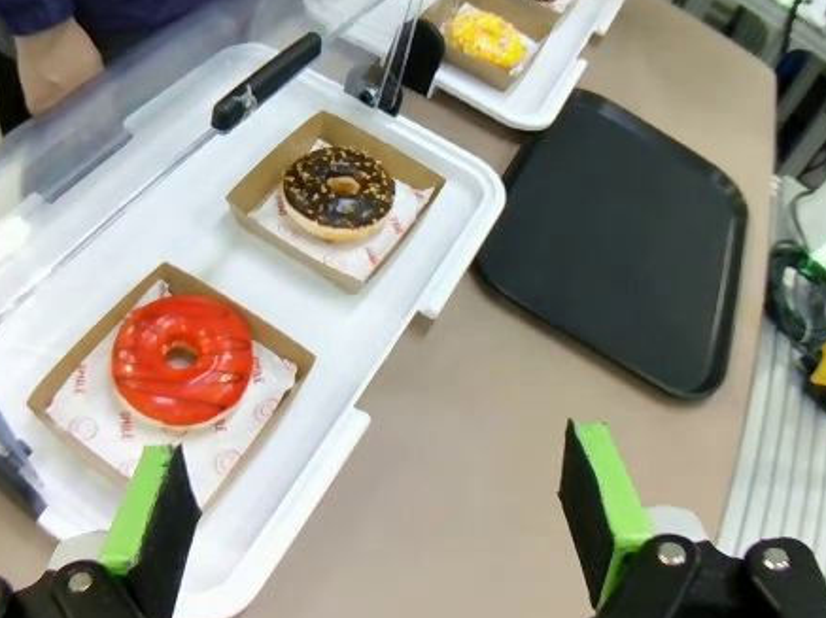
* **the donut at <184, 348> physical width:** 91 millimetres
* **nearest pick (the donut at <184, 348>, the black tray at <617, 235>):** the donut
